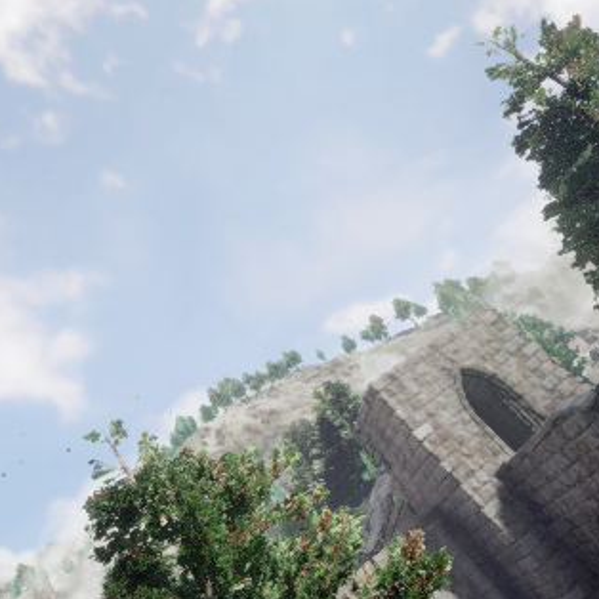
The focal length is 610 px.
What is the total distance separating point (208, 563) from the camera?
30.4 ft

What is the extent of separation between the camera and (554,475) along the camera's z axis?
18730mm

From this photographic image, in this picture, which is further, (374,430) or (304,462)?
(304,462)

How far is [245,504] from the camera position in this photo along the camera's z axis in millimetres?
9963

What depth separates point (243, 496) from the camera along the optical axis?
9.98 meters

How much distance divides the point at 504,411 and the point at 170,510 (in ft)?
69.9

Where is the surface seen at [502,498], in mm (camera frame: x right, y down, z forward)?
(6065, 6068, 20961)

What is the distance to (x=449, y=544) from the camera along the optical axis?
73.6 feet

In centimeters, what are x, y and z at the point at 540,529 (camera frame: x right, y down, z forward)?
(702, 680, 2060)

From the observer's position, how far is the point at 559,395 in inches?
906

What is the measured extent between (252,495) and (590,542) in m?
13.1

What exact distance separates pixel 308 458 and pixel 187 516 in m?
53.4

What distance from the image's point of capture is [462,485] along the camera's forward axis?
21017 mm

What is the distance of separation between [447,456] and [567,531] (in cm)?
370

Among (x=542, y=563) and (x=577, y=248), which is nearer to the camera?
(x=577, y=248)

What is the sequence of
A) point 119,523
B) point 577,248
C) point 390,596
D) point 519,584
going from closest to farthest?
point 390,596 < point 119,523 < point 577,248 < point 519,584

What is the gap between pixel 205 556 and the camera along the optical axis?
8.95 m

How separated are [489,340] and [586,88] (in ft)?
37.5

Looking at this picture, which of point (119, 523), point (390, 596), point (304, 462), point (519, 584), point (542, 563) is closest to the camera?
point (390, 596)

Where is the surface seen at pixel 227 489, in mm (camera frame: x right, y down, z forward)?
(-1192, 2880, 9681)

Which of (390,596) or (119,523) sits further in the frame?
(119,523)

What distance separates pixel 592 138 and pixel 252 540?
11568 mm

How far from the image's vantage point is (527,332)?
59619 millimetres
